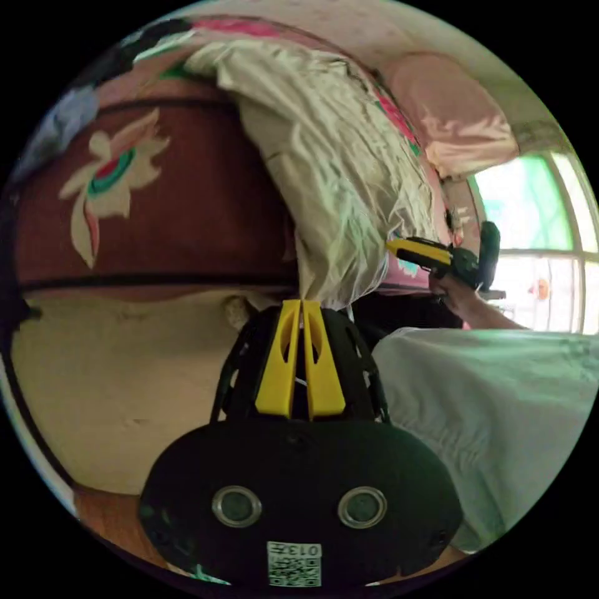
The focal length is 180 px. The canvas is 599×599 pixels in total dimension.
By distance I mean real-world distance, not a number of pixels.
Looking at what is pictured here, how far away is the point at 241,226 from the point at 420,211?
1.783ft

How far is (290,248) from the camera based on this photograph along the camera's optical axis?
18.2 centimetres

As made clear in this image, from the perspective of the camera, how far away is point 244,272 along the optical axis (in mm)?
168

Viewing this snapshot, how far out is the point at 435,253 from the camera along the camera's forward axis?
7.10 inches

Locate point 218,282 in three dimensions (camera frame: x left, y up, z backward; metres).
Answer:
(0.083, 0.022, -0.163)

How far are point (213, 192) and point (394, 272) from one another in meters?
0.34

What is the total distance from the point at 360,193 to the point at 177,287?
268mm

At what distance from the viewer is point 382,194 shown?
25.2 cm

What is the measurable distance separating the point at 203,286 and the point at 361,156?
337 millimetres

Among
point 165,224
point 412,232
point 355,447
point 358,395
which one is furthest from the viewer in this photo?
point 412,232

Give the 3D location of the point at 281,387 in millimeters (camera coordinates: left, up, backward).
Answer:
(8, -34, -68)

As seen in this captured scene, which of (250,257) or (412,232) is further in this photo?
(412,232)

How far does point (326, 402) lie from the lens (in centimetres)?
6.3

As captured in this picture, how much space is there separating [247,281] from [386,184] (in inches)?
13.22

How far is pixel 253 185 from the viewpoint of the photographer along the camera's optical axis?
15.1cm

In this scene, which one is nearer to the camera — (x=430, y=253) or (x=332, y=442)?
(x=332, y=442)

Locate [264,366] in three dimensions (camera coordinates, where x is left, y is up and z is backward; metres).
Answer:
(0.017, -0.028, -0.076)

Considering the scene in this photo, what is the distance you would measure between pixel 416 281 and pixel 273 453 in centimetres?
51.5

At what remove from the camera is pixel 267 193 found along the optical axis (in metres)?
0.16

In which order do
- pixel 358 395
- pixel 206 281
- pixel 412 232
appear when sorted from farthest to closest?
pixel 412 232
pixel 206 281
pixel 358 395

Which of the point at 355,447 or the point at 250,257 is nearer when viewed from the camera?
the point at 355,447

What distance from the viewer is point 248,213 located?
0.503 ft

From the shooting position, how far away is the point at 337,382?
2.76 inches
